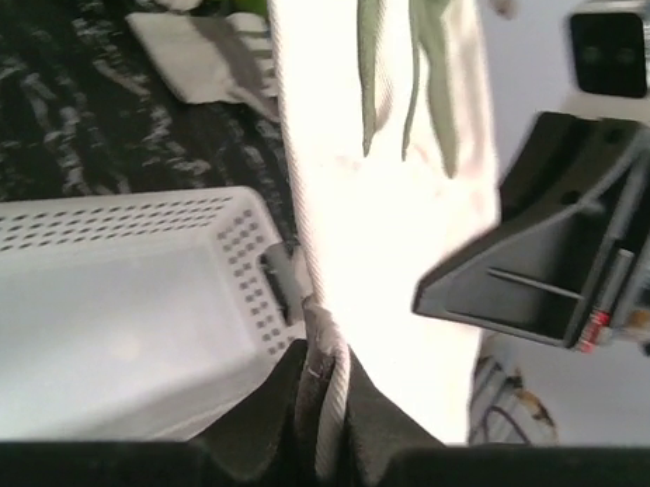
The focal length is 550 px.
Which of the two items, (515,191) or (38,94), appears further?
(38,94)

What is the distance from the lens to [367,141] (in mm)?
150

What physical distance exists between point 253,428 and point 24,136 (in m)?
0.524

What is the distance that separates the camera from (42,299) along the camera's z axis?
1.487 ft

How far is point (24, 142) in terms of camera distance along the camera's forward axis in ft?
1.686

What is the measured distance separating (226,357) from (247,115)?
1.126ft

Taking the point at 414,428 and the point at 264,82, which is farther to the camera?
the point at 264,82

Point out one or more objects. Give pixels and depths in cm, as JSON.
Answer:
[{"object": "basket", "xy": [96, 308], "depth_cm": 47.9}, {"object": "fabric", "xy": [362, 153], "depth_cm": 14.9}]

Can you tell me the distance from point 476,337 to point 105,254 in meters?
0.376

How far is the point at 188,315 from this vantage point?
0.538 meters

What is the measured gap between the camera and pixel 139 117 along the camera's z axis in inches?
24.33

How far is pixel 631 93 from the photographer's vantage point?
0.262 metres

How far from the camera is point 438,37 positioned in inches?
7.93

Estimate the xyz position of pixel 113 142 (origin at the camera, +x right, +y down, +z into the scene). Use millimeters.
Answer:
(-220, -105, 578)

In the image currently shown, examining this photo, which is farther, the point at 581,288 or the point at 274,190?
the point at 274,190

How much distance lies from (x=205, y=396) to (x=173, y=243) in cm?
15.7

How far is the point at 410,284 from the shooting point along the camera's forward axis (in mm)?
203

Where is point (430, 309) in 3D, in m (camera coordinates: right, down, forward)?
(0.041, 0.026, 0.213)
